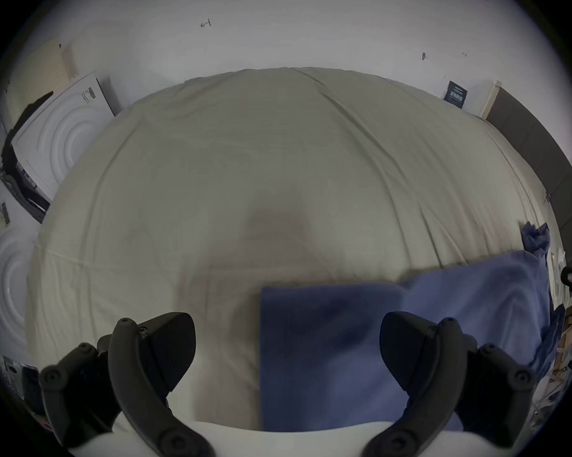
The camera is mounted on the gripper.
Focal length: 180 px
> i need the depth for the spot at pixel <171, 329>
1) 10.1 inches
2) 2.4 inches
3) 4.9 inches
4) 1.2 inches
2)
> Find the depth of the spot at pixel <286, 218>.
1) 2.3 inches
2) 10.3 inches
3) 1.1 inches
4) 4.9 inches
4)
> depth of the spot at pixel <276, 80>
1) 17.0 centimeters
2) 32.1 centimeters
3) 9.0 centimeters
2)
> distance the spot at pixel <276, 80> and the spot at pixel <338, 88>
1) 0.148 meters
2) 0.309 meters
1)
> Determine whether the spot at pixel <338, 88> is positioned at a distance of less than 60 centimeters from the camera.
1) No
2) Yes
2)
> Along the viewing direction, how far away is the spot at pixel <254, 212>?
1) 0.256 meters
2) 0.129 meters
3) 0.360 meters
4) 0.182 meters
2)
